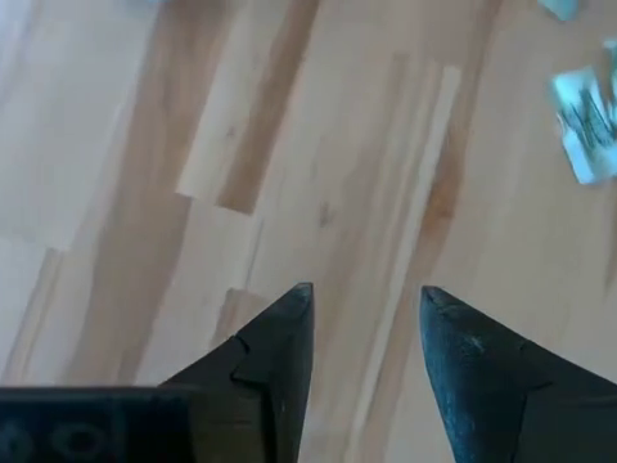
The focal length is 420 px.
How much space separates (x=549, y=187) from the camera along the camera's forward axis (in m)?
0.22

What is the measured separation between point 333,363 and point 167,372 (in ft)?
0.28

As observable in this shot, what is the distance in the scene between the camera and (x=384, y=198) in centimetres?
22.3

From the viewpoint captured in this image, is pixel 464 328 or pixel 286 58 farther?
pixel 286 58

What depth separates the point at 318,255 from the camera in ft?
0.73

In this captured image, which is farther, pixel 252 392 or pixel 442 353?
pixel 442 353

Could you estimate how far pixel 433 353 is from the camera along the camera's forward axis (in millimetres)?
93

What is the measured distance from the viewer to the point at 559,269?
0.700 ft

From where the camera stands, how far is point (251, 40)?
0.779 ft

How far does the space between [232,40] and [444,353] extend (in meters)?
0.21

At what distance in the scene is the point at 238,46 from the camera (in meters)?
0.24

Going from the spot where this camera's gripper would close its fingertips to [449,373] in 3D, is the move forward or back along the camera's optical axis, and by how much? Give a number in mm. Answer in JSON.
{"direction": "back", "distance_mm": 25}

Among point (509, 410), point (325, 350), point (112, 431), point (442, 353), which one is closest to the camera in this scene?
point (112, 431)

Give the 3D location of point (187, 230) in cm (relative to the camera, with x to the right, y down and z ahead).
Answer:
(-6.5, 0.0, 22.8)

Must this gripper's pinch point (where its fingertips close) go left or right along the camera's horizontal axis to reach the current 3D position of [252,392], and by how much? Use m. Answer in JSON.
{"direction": "left", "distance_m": 0.025}

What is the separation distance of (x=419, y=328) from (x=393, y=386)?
33 mm

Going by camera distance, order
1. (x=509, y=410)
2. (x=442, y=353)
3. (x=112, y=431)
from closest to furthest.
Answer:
(x=112, y=431), (x=509, y=410), (x=442, y=353)

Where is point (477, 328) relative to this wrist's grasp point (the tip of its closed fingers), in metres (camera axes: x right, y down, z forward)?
(0.015, -0.001, -0.031)

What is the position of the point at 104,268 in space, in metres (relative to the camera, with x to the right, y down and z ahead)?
(-0.108, 0.020, 0.228)

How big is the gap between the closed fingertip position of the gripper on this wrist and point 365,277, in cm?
11.2

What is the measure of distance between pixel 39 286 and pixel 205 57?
0.503ft

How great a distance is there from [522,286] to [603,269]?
45 mm

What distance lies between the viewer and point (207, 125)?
233 millimetres

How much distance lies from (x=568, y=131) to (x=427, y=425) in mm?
175

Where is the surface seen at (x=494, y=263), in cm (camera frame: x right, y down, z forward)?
(9.9, 1.7, 21.6)

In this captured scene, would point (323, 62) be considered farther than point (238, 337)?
Yes

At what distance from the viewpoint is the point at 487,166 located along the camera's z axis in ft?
0.73
